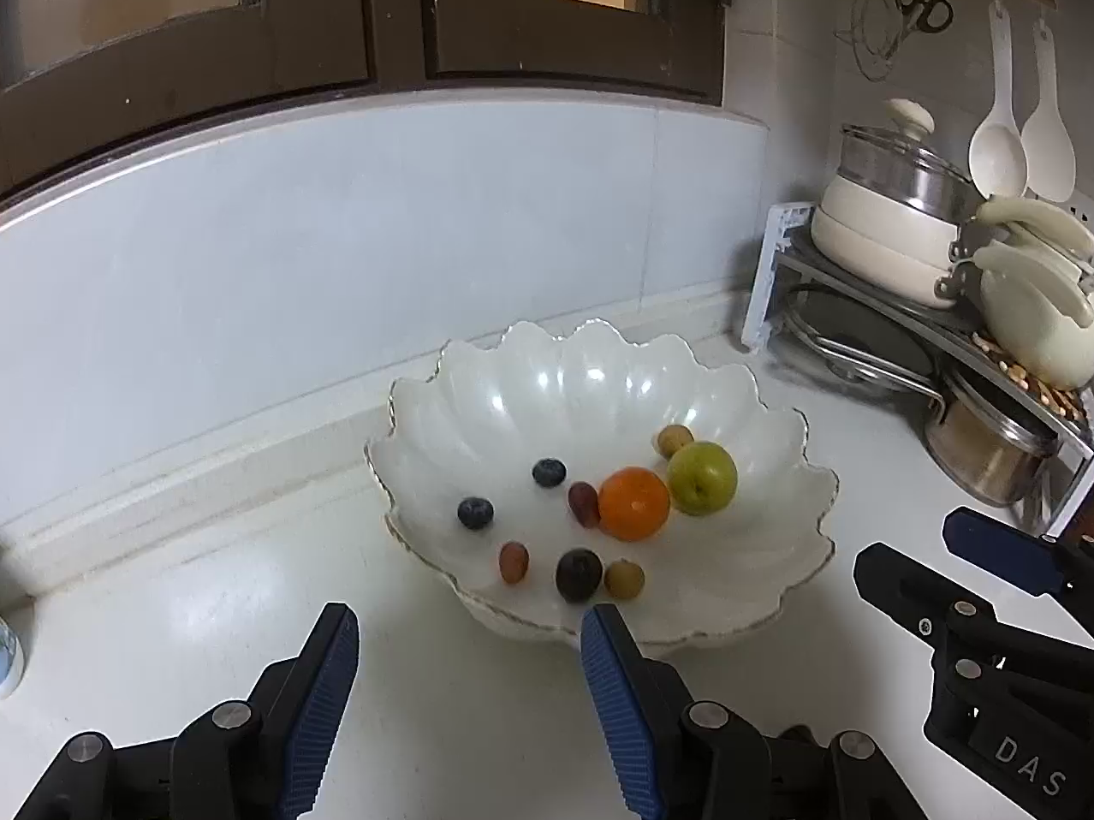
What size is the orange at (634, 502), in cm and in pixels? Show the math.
Real span ≈ 4.4 cm
Opposite edges: (634, 466), (634, 540)
Span in pixels = 540 − 466 = 74 px
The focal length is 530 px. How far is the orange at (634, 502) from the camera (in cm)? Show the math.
Distance = focal length × real span ÷ span in pixels = 530 × 4.4 ÷ 74 = 31.5 cm
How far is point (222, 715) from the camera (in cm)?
7.4
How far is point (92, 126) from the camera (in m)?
0.212
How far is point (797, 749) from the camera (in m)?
0.067
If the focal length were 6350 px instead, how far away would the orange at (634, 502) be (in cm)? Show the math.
Distance = focal length × real span ÷ span in pixels = 6350 × 4.4 ÷ 74 = 377.6 cm
